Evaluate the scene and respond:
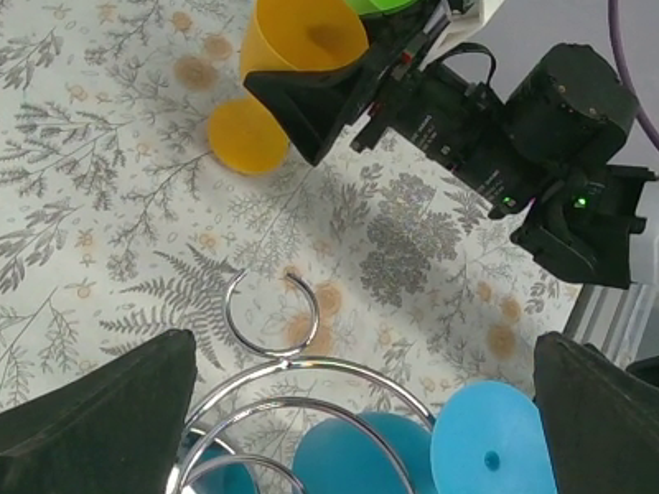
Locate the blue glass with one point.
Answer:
(491,463)

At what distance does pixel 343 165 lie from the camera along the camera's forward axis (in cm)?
65.0

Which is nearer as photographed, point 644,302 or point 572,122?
point 572,122

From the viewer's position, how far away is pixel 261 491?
50.8 cm

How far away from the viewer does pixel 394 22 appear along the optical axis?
464 millimetres

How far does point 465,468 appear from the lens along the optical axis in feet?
0.963

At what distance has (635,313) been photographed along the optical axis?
76.9 cm

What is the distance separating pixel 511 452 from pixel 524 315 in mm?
407

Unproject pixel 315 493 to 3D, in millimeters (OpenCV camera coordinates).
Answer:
(-8, 150, 387)

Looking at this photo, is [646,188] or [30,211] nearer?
[646,188]

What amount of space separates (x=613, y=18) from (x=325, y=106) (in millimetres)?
226

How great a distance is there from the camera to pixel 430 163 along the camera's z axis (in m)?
0.703

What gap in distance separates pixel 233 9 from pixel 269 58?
9.70 inches

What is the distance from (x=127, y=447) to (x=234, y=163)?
0.495 m

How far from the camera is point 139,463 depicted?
0.116 m

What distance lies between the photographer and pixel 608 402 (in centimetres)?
9.8

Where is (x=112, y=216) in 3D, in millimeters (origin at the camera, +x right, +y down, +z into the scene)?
(-174, -24, 530)

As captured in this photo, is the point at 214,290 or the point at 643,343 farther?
the point at 643,343
